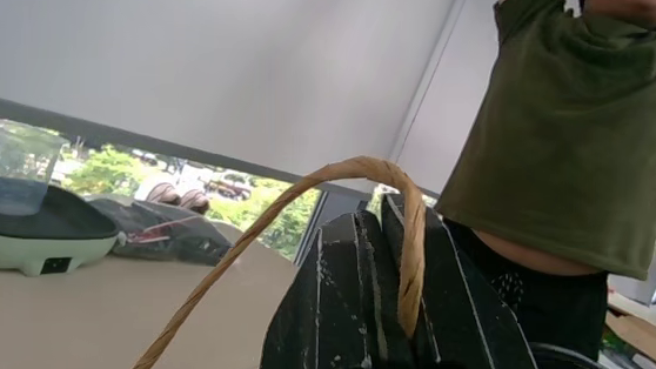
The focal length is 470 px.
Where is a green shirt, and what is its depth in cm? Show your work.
Position in the image: (566, 168)
Edge pixels: (542, 249), (609, 18)
Apparent span = √((609 − 542)² + (249 − 18)²) = 241 px
Actual span ≈ 44.9 cm
Depth = focal length × actual span / apparent span = 470 × 44.9 / 241 = 87.6 cm
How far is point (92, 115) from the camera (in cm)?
77.3
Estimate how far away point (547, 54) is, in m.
0.870
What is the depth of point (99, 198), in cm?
62.4
